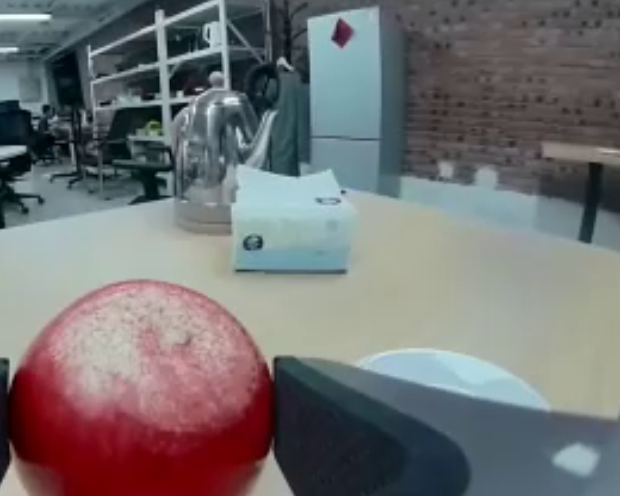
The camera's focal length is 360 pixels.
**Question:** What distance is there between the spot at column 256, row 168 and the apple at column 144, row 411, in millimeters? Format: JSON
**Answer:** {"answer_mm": 458}

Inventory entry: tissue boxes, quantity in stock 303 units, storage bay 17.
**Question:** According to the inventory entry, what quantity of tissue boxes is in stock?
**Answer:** 303 units

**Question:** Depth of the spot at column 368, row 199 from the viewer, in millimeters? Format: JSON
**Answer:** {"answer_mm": 738}

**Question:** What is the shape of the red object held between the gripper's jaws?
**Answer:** The red object is roughly spherical.

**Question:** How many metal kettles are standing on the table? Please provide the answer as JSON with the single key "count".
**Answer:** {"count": 1}

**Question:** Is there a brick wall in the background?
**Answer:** Yes, a brick wall is visible in the background.

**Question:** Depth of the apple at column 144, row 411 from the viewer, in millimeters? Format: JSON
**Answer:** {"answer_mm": 69}

